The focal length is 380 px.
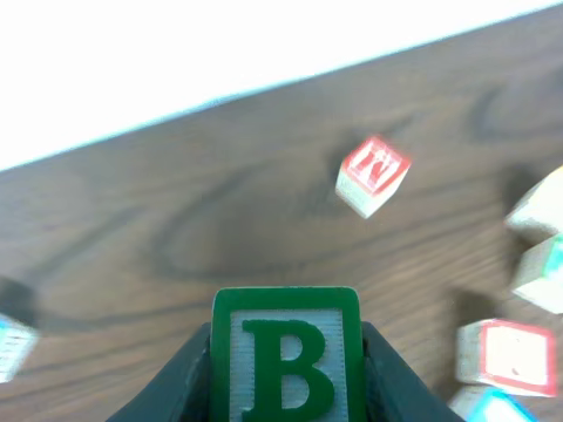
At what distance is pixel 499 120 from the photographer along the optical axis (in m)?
0.282

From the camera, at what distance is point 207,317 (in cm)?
22.4

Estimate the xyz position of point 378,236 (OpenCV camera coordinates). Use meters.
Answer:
(0.062, 0.016, 0.244)

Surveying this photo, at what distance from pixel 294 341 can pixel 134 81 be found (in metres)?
0.228

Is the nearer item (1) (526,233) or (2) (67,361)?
(2) (67,361)

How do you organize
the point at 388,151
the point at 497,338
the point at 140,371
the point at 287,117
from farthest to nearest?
the point at 287,117 → the point at 388,151 → the point at 140,371 → the point at 497,338

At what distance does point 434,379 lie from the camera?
0.687ft

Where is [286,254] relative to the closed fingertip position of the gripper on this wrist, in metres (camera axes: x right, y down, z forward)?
(0.004, -0.006, 0.144)

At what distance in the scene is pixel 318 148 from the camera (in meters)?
0.272

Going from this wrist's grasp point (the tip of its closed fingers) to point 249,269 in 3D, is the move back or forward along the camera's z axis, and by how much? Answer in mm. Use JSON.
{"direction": "forward", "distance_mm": 141}

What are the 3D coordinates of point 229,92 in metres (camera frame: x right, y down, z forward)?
(-0.039, -0.088, 0.283)

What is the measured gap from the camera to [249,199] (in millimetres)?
255

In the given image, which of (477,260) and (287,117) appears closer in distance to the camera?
(477,260)

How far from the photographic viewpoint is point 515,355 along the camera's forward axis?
18.5cm

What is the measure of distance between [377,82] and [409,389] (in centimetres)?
27.3

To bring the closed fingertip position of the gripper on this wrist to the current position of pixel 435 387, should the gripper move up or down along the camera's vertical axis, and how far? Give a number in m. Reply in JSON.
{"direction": "down", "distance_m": 0.063}

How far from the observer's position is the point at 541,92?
29.3 cm

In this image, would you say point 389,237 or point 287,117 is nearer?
point 389,237

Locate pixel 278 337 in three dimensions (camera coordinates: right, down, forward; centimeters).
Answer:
(-0.1, 2.5, 7.7)

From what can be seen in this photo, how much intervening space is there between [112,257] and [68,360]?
0.206 feet

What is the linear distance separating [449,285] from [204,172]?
17.4 cm

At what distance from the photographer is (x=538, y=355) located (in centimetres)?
18.5

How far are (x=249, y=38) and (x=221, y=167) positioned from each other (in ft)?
0.286

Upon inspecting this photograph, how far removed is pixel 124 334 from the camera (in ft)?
0.721

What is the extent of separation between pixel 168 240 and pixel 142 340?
0.202ft

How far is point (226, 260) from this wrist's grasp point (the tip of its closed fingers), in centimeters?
14.7

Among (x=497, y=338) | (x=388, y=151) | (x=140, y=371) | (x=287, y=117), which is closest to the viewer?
(x=497, y=338)
